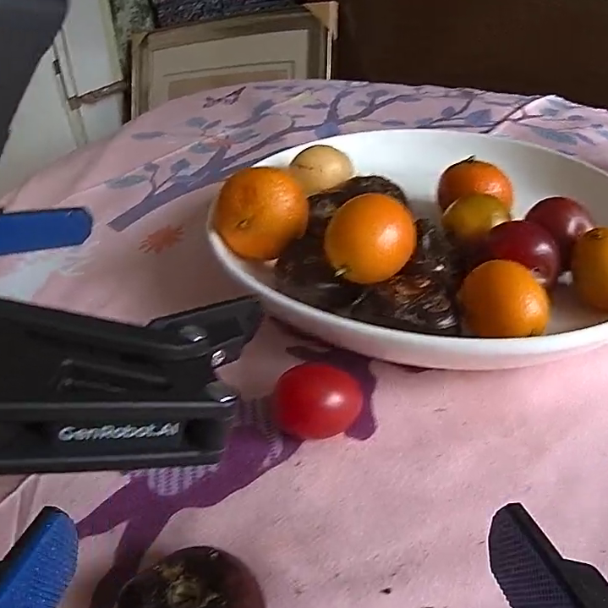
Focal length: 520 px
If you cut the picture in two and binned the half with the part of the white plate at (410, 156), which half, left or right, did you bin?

right

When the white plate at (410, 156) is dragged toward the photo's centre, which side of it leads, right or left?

left

